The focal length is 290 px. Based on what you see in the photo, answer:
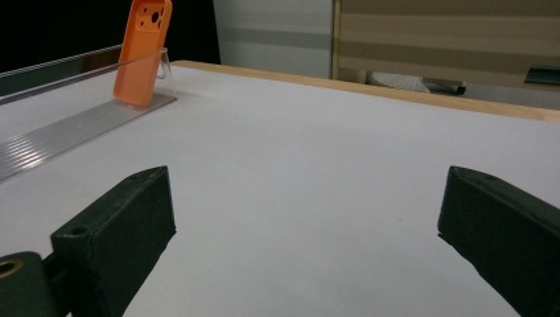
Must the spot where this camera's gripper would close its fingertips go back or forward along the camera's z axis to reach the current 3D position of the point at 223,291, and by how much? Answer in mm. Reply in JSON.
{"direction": "forward", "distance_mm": 60}

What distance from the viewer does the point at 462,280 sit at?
0.169 metres

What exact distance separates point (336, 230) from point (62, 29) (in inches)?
46.06

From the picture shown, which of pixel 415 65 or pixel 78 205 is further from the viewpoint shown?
pixel 415 65

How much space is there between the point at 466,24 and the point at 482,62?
0.174m

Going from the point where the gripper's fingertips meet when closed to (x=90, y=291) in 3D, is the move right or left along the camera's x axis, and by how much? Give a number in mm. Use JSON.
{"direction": "left", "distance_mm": 48}

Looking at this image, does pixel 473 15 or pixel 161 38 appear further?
pixel 473 15

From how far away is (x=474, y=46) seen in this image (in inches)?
45.98

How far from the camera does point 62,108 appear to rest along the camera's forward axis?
0.321m

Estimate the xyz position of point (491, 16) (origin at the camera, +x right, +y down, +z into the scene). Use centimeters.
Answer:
(81.7, -54.7, 108.8)

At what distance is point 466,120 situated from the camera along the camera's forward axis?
327mm

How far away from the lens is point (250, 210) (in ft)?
0.747

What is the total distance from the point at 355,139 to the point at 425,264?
15.6 centimetres

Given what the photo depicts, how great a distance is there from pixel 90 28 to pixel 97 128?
0.890 metres

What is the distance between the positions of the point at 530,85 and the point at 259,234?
143.2cm

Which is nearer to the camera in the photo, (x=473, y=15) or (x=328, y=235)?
(x=328, y=235)

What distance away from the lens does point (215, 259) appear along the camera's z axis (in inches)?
7.56

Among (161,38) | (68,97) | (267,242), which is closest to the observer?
(267,242)

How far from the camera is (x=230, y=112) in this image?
1.249 feet

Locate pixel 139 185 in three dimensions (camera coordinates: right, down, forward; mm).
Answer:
(-37, 7, 77)

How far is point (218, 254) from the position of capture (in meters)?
0.195

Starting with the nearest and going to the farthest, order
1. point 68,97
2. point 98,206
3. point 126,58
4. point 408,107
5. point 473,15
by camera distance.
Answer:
point 98,206, point 68,97, point 408,107, point 126,58, point 473,15

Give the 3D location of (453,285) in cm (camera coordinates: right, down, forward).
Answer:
(10.3, 7.5, 16.7)

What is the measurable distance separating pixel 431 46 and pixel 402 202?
1286 millimetres

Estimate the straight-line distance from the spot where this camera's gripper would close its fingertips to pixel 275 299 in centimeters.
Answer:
9.2

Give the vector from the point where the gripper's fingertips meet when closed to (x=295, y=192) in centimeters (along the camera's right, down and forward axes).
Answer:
(0.5, 2.0, 13.1)

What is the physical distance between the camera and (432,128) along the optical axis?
31.8cm
